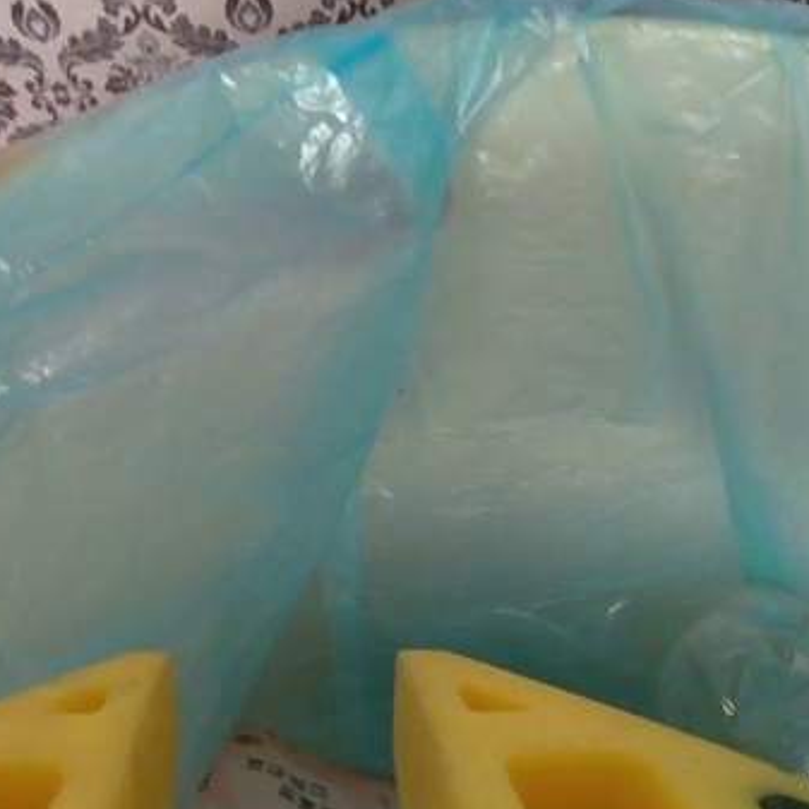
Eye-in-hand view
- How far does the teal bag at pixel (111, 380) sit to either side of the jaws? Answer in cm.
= left: 2.7
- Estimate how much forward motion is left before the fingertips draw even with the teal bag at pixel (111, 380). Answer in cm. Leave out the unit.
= 6.5
